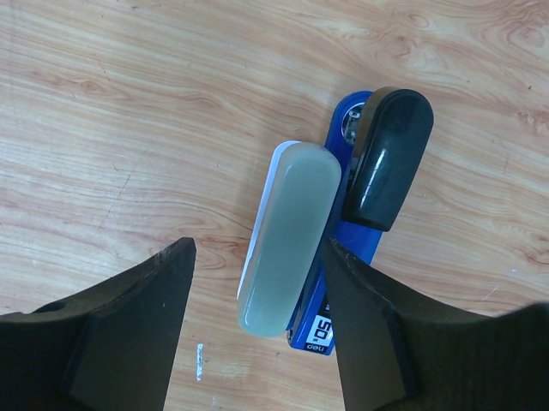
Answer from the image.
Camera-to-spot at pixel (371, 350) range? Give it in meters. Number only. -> 0.080
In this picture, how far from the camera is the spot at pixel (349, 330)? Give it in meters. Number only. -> 0.101
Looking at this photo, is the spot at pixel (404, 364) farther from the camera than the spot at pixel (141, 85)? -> No.
